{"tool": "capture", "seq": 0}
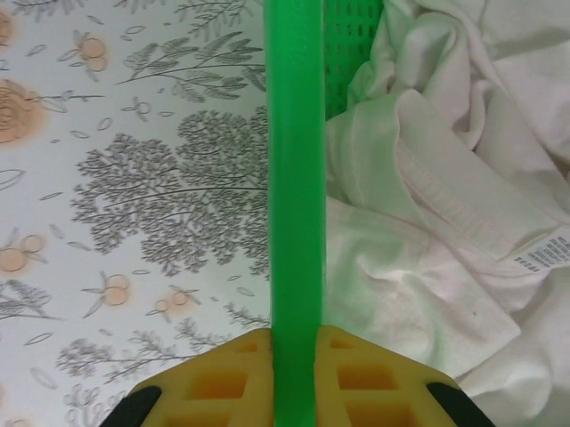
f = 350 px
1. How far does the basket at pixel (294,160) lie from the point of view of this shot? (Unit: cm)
8.7 centimeters
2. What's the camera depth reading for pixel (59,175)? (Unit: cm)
16.3 centimeters
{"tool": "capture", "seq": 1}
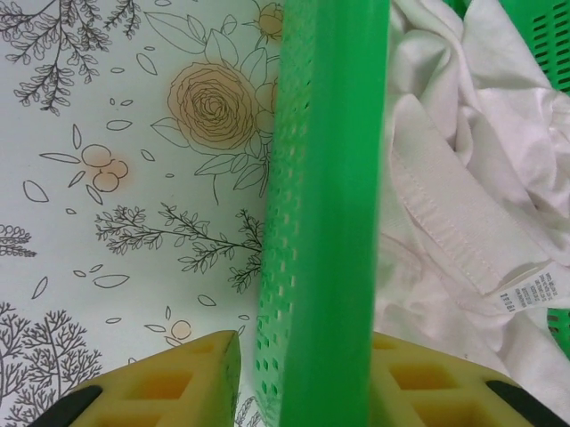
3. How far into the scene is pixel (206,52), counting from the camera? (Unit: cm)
15.0 centimeters
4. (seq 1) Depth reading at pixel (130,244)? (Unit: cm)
12.8 centimeters
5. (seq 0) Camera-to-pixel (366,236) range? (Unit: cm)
16.1 centimeters
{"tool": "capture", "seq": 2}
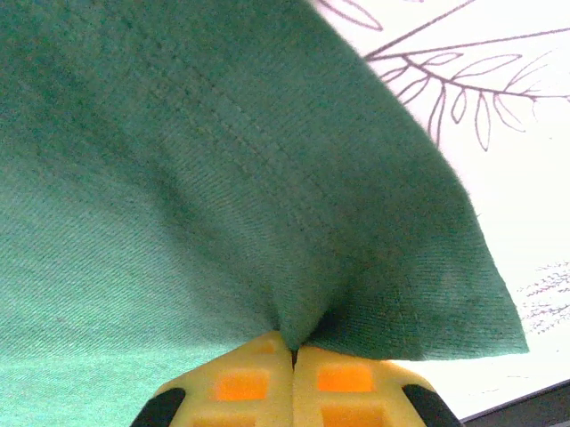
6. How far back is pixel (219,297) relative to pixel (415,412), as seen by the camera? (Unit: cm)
3.2 centimeters
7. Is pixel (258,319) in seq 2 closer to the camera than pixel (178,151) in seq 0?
yes
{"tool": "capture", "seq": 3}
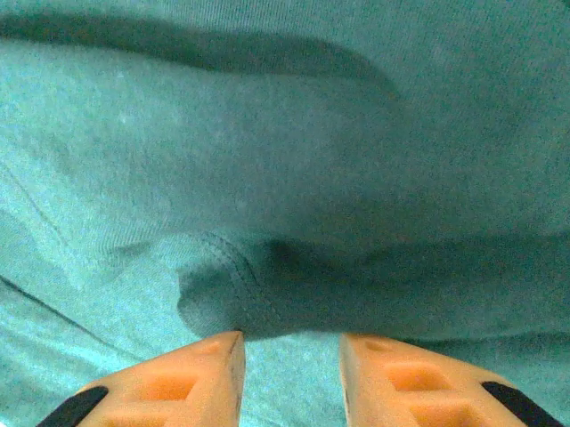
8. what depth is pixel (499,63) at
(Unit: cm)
7.8 centimeters
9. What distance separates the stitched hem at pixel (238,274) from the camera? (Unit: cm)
10.7 centimeters
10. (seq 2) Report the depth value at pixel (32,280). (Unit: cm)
8.2 centimeters
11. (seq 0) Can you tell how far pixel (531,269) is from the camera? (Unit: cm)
17.6 centimeters
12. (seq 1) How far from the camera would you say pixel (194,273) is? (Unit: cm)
13.8 centimeters
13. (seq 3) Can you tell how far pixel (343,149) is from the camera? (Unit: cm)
8.7 centimeters
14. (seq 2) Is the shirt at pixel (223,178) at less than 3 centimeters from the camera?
no
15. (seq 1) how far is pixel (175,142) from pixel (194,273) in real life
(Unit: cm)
5.3 centimeters
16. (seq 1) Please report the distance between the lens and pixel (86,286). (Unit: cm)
12.0 centimeters
